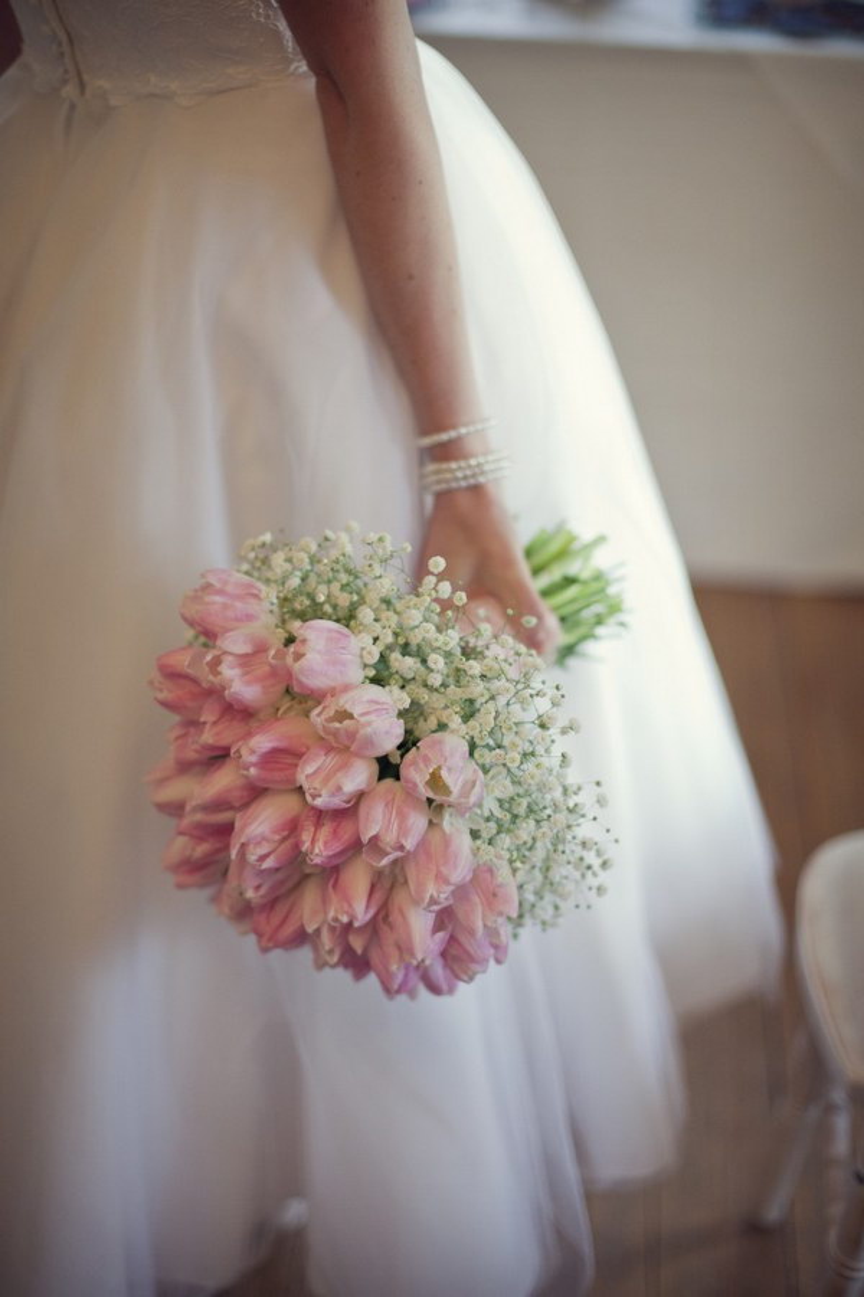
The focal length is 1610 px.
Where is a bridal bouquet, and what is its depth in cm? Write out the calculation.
Position in the image: (370, 766)
Edges: (202, 580), (517, 930)
Apparent size = √((517 − 202)² + (930 − 580)²) = 471 px
Real size ≈ 27.6 cm
Distance from the camera = focal length × real size / apparent size = 1610 × 27.6 / 471 = 94.3 cm
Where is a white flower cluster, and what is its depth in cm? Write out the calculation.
Position in the image: (455, 703)
Edges: (268, 533), (602, 893)
Apparent size = √((602 − 268)² + (893 − 533)²) = 491 px
Real size ≈ 29.4 cm
Distance from the camera = focal length × real size / apparent size = 1610 × 29.4 / 491 = 96.4 cm
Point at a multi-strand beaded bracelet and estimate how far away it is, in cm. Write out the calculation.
Position in the image: (461, 467)
Edges: (421, 470), (506, 452)
Apparent size = √((506 − 421)² + (470 − 452)²) = 87 px
Real size ≈ 6.2 cm
Distance from the camera = focal length × real size / apparent size = 1610 × 6.2 / 87 = 114.7 cm
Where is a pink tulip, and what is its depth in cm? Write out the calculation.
Position in the image: (360, 720)
Edges: (314, 710), (403, 731)
Apparent size = √((403 − 314)² + (731 − 710)²) = 91 px
Real size ≈ 5.2 cm
Distance from the camera = focal length × real size / apparent size = 1610 × 5.2 / 91 = 92.0 cm
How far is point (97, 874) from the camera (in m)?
1.100
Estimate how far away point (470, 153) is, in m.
1.192
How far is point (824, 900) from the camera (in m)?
1.251
